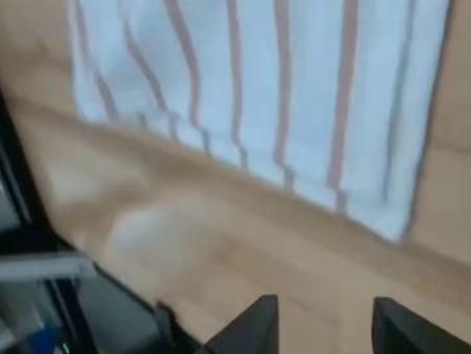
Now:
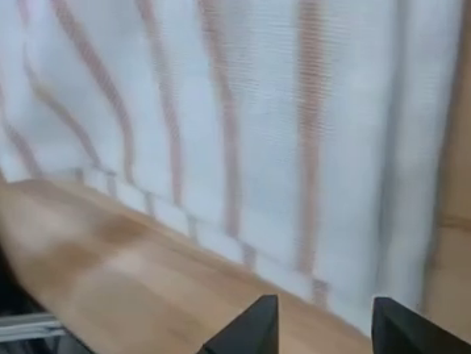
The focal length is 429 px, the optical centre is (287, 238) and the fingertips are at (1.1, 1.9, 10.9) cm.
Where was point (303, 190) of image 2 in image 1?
[337, 123]
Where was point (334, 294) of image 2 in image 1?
[352, 201]
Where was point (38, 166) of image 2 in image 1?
[116, 109]
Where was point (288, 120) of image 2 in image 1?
[330, 71]
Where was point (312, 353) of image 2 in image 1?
[327, 252]
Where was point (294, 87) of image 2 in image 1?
[337, 46]
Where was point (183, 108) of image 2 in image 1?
[247, 62]
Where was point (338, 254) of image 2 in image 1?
[358, 171]
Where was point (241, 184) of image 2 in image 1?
[289, 121]
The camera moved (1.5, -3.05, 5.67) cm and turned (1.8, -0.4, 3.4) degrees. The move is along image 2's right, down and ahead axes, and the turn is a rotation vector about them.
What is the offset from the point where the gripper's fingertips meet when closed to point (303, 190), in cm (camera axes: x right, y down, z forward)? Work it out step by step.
In image 1: (337, 123)
Lens distortion: small
Corrected for the turn = (337, 123) rotated by (-1.8, 0.4, -3.4) degrees = (333, 134)
Disparity in y = 134 - 190 = -56 px
Pixels from centre = 134 - 238 = -104 px
Depth = (focal length × move down - pixels from centre × move ahead) / disparity = (429 × (-3.05) - (-104) × 5.67) / (-56) = (-1308.45 - (-589.68)) / (-56) = -718.77 / (-56) = 12.8 cm
Right of the camera = (x - centre x) × depth / focal length = (303 - 287) × 12.8 / 429 = 0.5 cm
Down from the camera = (y - centre y) × depth / focal length = (190 - 238) × 12.8 / 429 = -1.4 cm
Offset = (right, down, depth) - fingertips = (0.5, -1.4, 12.8) - (1.1, 1.9, 10.9) = (-0.6, -3.3, 1.9) cm
Between the fingers? no
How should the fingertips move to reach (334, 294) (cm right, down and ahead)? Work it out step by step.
In image 1: (352, 201)
Lens distortion: small
Corrected for the turn = (352, 201) rotated by (-1.8, 0.4, -3.4) degrees = (353, 211)
Disparity in y = 211 - 294 = -83 px
Pixels from centre = 211 - 238 = -27 px
Depth = (focal length × move down - pixels from centre × move ahead) / disparity = (429 × (-3.05) - (-27) × 5.67) / (-83) = (-1308.45 - (-153.09)) / (-83) = -1155.36 / (-83) = 13.9 cm
Right of the camera = (x - centre x) × depth / focal length = (334 - 287) × 13.9 / 429 = 1.5 cm
Down from the camera = (y - centre y) × depth / focal length = (294 - 238) × 13.9 / 429 = 1.8 cm
Offset = (right, down, depth) - fingertips = (1.5, 1.8, 13.9) - (1.1, 1.9, 10.9) = (0.4, -0.1, 3.0) cm
Between the fingers? no
